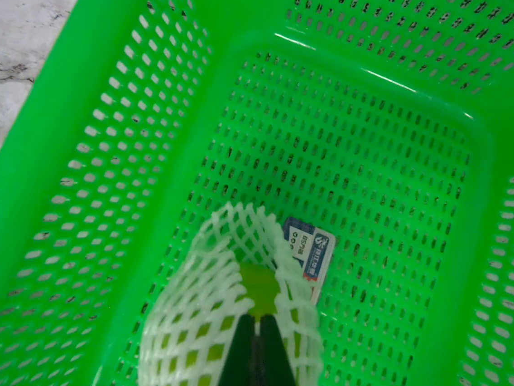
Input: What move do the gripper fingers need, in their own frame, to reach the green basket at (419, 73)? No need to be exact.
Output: Right: 10 cm, up: 5 cm, forward: 13 cm.
